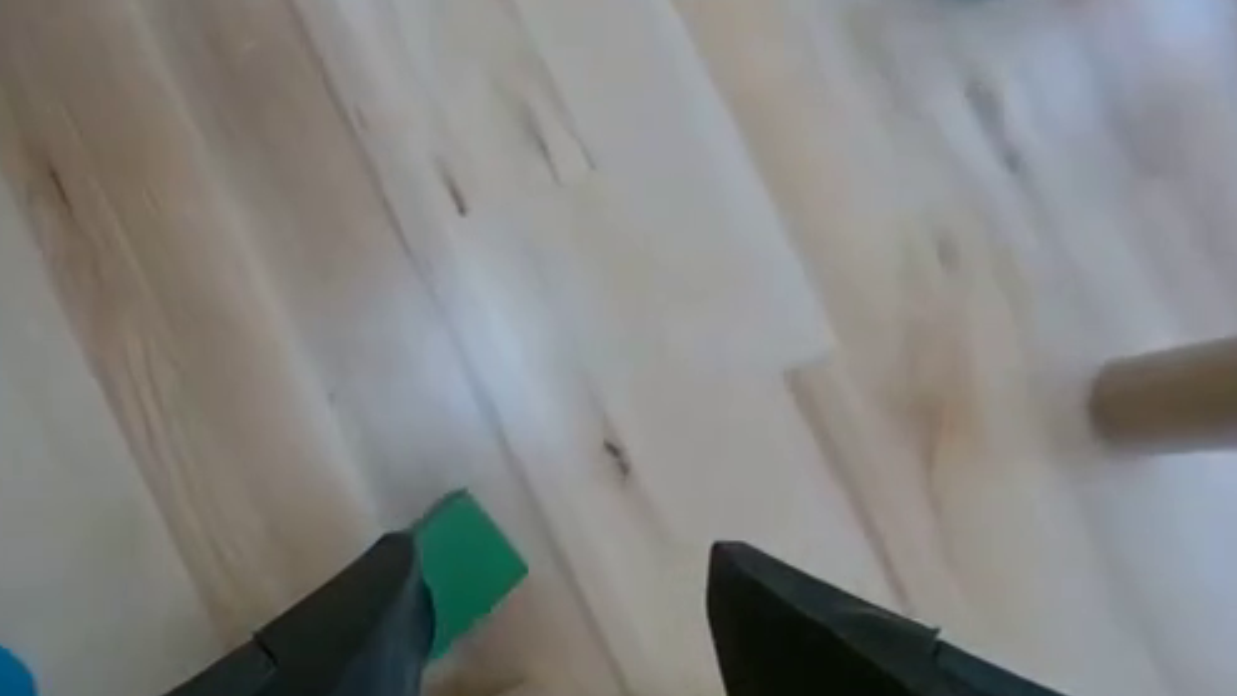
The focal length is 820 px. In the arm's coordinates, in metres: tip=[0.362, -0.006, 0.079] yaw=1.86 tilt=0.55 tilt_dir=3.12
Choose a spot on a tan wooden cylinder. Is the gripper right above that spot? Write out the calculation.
Tan wooden cylinder: pixel (1193, 399)
Where the gripper would land: (489, 568)
Gap right in the picture ≈ 0.186 m
Gap up in the picture ≈ 0.045 m
Picture right, in the arm's axes = (cos(yaw), sin(yaw)) = (cos(1.86), sin(1.86)) = (-0.285, 0.958)
Picture up, in the arm's axes = (-sin(yaw), cos(yaw)) = (-0.958, -0.285)
Move = gap right × picture right + gap up × picture up = 0.186 × (-0.285, 0.958) + 0.045 × (-0.958, -0.285) = (-0.096, 0.165) m
Goal = tip + move = (0.362, -0.006) + (-0.096, 0.165) = (0.266, 0.159) m
Length of the move = √((-0.096)² + 0.165²) = 0.191 m
Lined up (within 0.02 m)? 0.191 ≥ 0.02, so no
